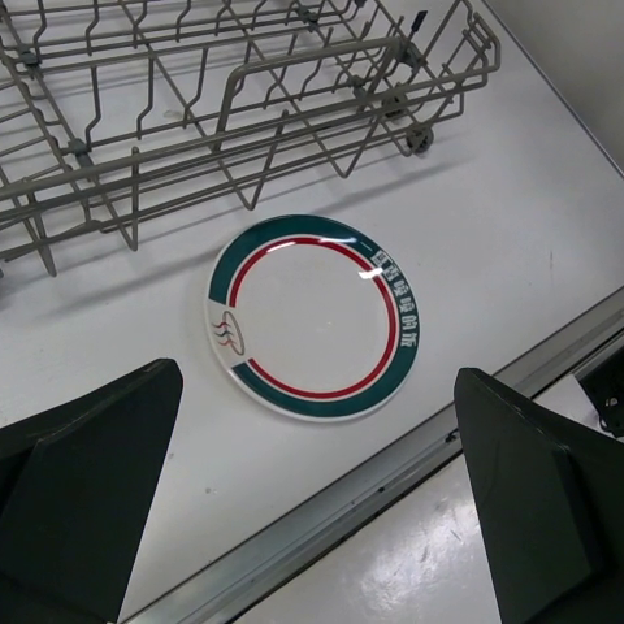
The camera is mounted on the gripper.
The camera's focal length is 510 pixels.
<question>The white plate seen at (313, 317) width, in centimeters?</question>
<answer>19.6cm</answer>
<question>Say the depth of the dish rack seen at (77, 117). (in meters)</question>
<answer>0.464m</answer>
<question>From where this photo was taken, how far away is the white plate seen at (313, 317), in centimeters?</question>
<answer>46.8cm</answer>
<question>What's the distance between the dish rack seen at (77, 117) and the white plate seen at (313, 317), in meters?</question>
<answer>0.284m</answer>
